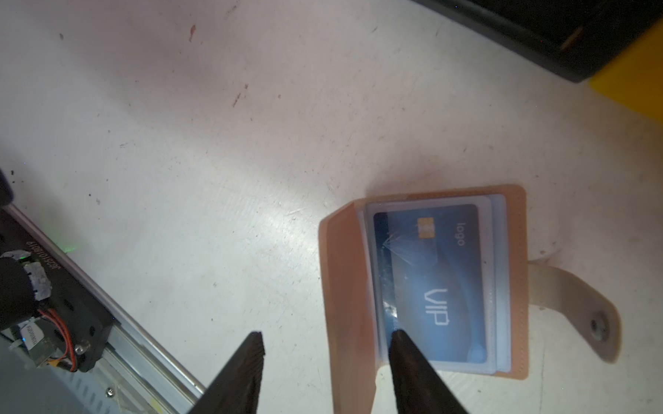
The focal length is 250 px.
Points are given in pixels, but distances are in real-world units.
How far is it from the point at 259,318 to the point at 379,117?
160mm

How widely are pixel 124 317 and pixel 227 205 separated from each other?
0.535 ft

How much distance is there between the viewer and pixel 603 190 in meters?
0.123

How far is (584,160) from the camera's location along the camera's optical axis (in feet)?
0.404

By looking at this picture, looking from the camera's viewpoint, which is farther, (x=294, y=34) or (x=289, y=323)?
(x=289, y=323)

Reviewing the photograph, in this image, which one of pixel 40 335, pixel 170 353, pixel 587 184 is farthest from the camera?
pixel 40 335

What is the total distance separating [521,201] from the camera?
0.436ft

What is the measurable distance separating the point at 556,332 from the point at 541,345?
0.010 m

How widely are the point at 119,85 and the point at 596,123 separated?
1.025 ft

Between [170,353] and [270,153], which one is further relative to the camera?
[170,353]

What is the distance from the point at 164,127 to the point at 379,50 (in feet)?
0.543

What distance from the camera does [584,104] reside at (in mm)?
120

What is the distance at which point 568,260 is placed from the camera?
0.132 m

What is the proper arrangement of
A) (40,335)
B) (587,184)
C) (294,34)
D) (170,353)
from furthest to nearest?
(40,335), (170,353), (294,34), (587,184)

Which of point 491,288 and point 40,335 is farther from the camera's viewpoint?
point 40,335

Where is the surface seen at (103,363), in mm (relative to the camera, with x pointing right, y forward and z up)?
(-231, 250, -149)

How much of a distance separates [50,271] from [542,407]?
414 mm

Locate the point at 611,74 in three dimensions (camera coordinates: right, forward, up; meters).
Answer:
(0.101, 0.091, 0.045)

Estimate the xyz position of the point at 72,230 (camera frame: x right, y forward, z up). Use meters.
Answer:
(-0.252, 0.238, -0.021)

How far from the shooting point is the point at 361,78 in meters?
0.145

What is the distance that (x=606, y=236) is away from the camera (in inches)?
4.95

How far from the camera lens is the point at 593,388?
13.7 cm

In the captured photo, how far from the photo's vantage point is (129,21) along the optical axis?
0.185 metres
